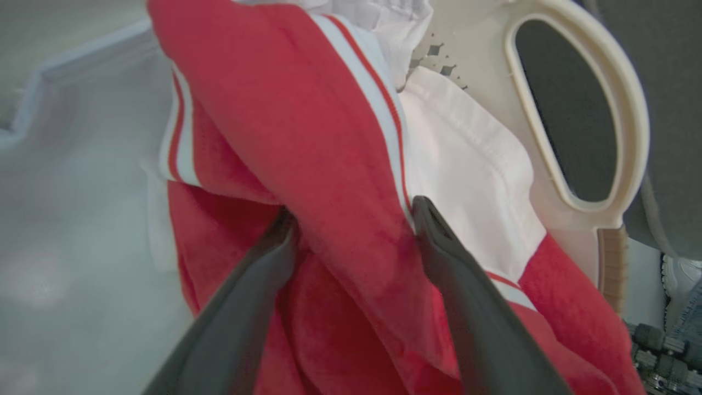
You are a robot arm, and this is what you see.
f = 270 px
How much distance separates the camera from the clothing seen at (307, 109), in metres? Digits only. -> 0.082
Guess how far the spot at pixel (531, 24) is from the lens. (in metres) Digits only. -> 0.111
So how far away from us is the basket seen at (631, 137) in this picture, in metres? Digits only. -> 0.104
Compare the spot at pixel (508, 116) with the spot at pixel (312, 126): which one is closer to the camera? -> spot at pixel (312, 126)
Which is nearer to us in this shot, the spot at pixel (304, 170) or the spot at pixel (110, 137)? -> spot at pixel (304, 170)
